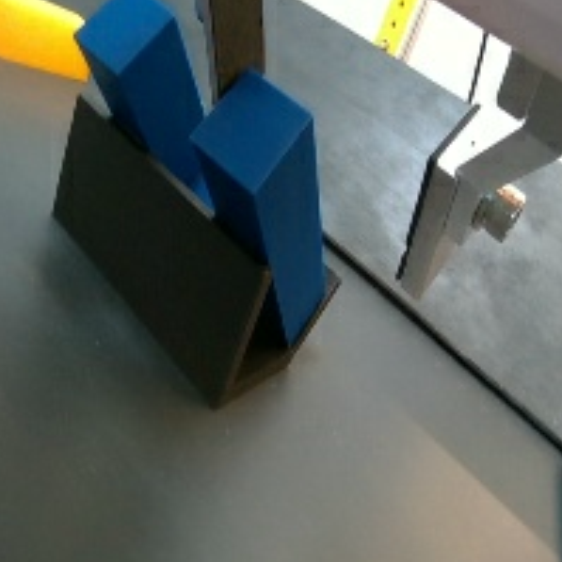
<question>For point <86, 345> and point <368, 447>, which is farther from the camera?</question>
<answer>Point <368, 447>.</answer>
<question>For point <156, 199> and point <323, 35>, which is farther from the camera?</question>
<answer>Point <323, 35>.</answer>
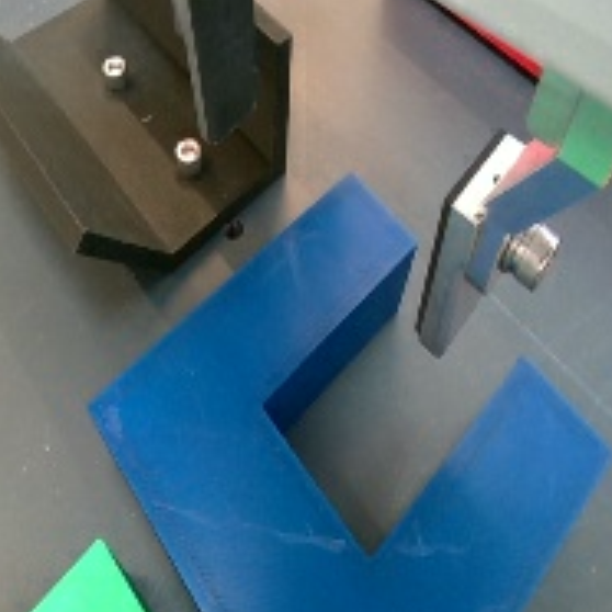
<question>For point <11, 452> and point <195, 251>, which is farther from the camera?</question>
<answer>Point <195, 251>.</answer>
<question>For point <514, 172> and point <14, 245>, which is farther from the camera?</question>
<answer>Point <14, 245>.</answer>
